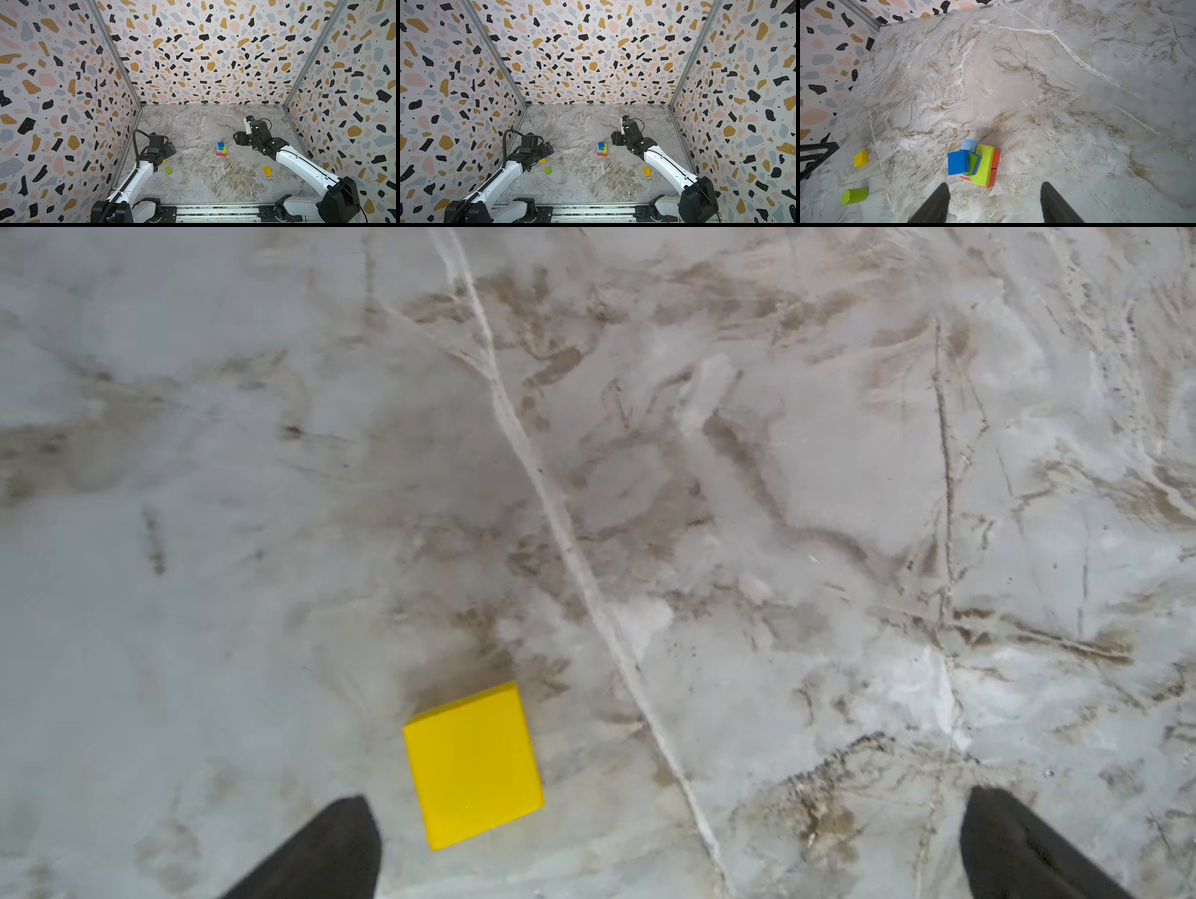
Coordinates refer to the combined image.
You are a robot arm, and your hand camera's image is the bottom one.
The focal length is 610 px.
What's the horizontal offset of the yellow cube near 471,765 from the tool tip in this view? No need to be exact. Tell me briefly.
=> Approximately 51 millimeters to the left.
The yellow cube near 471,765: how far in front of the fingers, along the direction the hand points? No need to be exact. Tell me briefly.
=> Around 51 millimeters to go.
